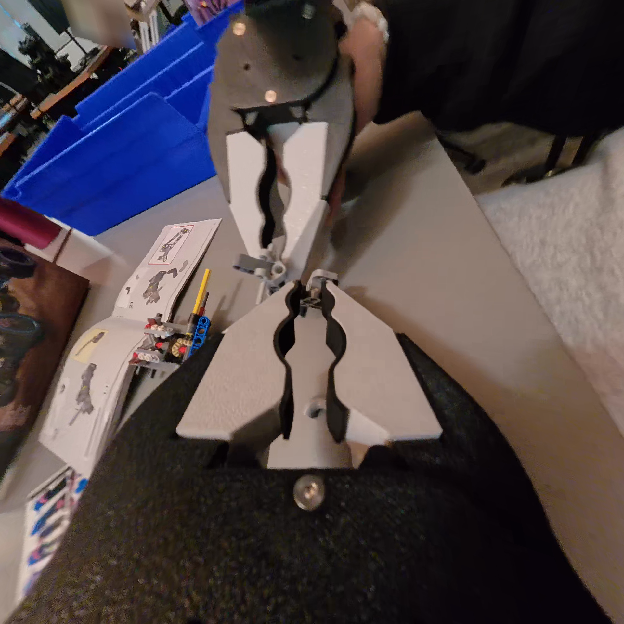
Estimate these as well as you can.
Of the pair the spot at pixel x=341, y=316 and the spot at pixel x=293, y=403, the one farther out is the spot at pixel x=293, y=403.
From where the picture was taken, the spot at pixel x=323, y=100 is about 14.3 cm away.
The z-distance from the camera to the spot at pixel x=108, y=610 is 3.7 cm.
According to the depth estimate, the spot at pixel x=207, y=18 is 50.5 cm from the camera.
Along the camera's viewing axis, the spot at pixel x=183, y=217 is 34.0 cm out.
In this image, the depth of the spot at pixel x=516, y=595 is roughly 3.9 cm.
